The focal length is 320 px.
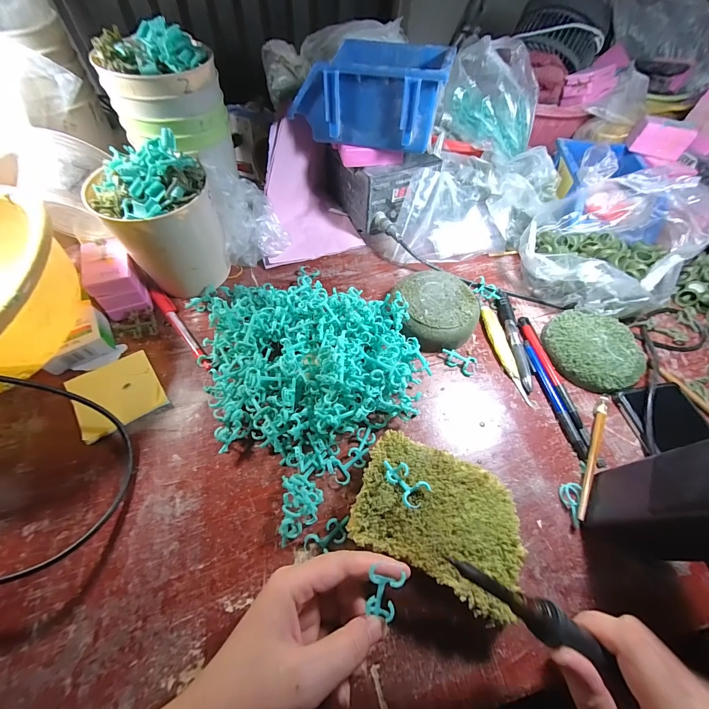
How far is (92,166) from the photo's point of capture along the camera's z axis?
1.058ft

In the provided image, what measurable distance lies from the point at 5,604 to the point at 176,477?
0.434 ft

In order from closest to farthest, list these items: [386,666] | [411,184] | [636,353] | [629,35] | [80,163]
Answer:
[386,666] < [80,163] < [636,353] < [411,184] < [629,35]

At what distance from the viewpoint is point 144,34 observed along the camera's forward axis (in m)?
0.308

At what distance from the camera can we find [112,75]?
0.299 metres

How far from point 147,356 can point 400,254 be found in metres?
0.338

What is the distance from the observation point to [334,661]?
173 mm

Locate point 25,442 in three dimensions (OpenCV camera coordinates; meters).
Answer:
(-0.308, 0.082, 0.295)

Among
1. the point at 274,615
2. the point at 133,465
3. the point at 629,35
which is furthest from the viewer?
the point at 629,35

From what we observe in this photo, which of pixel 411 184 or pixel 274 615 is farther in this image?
pixel 411 184

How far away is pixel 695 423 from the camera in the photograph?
1.115ft

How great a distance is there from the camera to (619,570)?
262mm

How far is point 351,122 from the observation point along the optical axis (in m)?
0.375

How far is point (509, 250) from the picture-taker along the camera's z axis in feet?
1.514

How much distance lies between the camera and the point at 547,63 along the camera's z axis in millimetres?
522

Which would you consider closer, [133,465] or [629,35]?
[133,465]

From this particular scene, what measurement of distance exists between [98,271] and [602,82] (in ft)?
2.520

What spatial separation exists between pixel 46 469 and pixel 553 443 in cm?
47.8

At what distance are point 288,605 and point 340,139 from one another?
46.1 cm

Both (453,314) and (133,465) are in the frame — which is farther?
(453,314)

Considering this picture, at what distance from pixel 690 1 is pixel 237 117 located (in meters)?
0.841

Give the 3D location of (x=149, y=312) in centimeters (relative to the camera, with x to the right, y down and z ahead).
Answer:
(-23.9, -4.9, 36.8)

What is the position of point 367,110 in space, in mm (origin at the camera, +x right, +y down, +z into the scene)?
(15, -279, 362)
